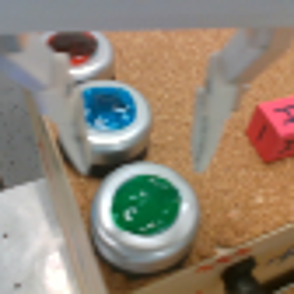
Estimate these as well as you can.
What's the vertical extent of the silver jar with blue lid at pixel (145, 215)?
4.2 cm
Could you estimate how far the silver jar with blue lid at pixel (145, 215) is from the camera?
21.4 cm
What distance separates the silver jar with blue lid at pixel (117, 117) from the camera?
25.9 cm
